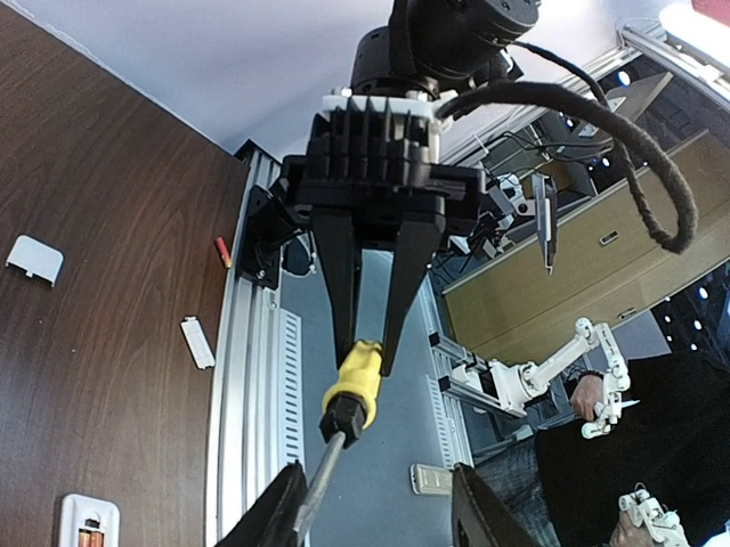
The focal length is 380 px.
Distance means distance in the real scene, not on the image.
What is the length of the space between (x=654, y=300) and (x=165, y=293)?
3.135m

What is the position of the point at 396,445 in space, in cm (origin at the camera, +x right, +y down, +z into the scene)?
(3.3, 25.4, 57.1)

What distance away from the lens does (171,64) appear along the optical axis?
0.515 m

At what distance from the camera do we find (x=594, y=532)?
678 millimetres

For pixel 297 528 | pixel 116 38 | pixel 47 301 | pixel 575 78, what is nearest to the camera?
pixel 297 528

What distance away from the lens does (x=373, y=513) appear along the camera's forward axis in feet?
1.493

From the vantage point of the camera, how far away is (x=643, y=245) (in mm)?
2195

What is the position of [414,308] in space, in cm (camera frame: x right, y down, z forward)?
(8.9, 5.4, 87.4)

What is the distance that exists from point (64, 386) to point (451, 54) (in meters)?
0.380

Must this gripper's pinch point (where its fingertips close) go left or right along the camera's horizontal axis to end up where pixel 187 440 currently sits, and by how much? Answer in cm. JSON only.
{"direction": "left", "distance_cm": 18.6}

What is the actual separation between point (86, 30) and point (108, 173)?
32.6cm

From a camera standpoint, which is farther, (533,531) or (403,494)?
(533,531)

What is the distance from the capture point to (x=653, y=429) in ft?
2.351

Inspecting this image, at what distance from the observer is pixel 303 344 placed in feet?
1.744

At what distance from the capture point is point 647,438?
27.99 inches

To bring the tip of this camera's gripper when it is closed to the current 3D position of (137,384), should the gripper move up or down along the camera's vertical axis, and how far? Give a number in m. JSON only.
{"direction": "down", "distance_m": 0.043}

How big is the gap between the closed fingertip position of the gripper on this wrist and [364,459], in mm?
450

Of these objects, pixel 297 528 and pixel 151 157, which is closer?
pixel 297 528

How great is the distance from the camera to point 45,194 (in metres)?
0.303

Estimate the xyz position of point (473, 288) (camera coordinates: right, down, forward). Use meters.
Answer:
(0.795, 0.035, 3.042)

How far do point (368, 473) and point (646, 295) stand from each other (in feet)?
9.088

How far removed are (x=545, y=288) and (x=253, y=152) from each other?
2.444 meters

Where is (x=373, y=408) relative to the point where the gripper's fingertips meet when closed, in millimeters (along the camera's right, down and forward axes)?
(-2, -10, 35)

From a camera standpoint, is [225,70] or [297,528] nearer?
[297,528]

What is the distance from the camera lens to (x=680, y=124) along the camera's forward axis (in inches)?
114.27

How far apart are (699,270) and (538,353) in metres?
1.468

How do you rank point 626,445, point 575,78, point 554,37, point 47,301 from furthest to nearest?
point 626,445, point 575,78, point 554,37, point 47,301
